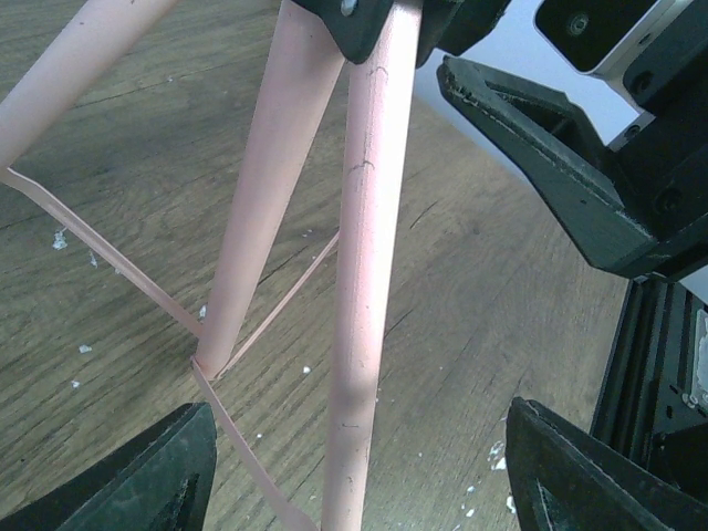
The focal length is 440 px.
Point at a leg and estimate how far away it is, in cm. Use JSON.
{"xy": [382, 83], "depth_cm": 9.6}
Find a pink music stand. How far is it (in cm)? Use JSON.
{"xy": [305, 61], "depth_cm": 12.7}
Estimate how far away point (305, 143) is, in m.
0.149
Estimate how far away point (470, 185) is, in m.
0.544
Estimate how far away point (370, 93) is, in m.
0.097
